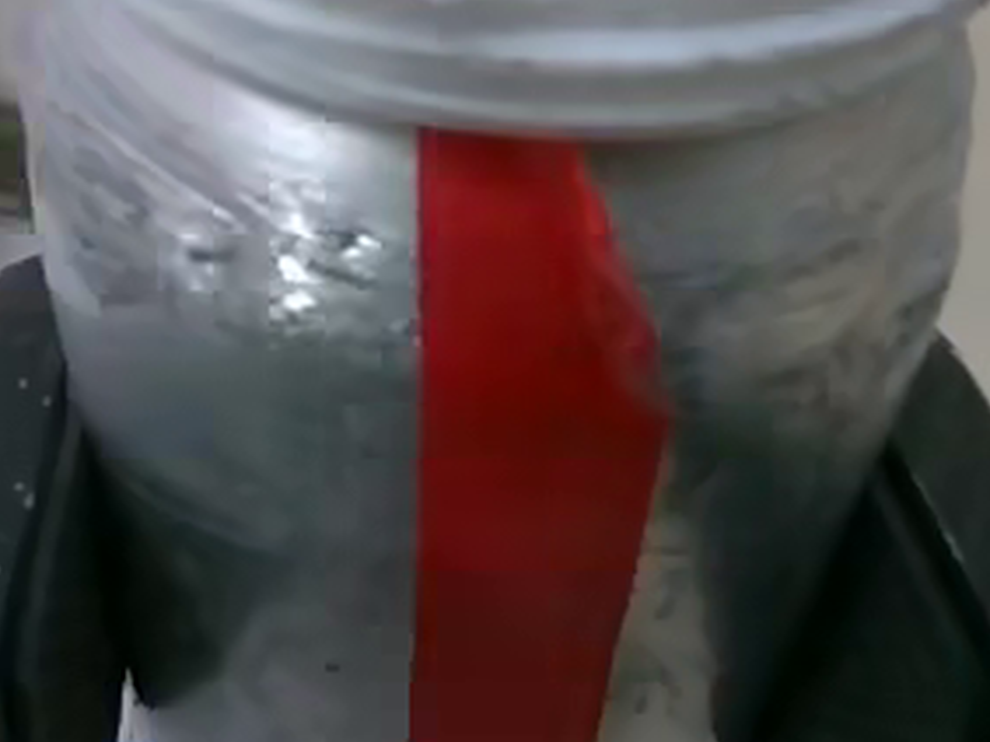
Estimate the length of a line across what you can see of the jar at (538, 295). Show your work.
Actual size ≈ 4.2 cm
Endpoints: (54, 295), (942, 295)
Size in the image = 942 − 54 = 888 px
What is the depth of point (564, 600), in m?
0.063
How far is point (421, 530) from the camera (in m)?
0.061
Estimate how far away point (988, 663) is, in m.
0.061
